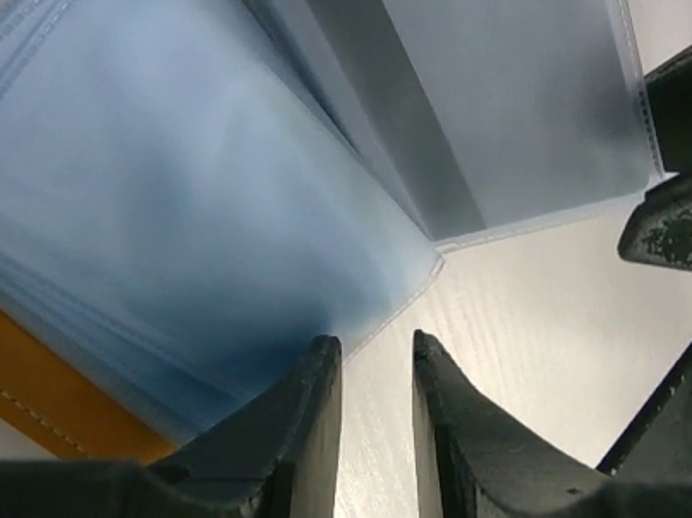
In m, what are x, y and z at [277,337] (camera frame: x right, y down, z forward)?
(-0.014, 0.016, 0.138)

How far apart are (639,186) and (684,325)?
20.0 cm

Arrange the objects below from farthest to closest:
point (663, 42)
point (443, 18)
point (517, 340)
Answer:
1. point (663, 42)
2. point (517, 340)
3. point (443, 18)

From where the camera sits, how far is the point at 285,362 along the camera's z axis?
14.2 centimetres

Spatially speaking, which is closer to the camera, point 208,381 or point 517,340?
point 208,381

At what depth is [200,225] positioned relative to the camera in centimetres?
12.1

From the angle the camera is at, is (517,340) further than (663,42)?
No

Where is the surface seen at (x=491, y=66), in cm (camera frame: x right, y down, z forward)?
(2.7, -3.6, 12.5)

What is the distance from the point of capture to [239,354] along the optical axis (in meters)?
0.135

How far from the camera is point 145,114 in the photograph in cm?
11.2

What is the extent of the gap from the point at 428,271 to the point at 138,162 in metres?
0.075

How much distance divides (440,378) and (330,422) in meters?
0.020

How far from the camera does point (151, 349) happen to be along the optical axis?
0.402ft

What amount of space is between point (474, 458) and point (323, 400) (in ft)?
0.107

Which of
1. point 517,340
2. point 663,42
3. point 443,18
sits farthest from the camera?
point 663,42

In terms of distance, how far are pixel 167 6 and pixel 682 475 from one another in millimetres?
327

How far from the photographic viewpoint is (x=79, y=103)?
0.106 metres

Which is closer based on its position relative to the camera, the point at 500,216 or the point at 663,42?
the point at 500,216

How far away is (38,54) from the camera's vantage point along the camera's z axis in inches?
4.09

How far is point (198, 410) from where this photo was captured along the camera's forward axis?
134mm

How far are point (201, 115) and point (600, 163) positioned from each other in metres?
0.080

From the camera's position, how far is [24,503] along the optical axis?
0.034 metres

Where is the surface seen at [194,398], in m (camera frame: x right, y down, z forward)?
(-0.030, 0.027, 0.132)
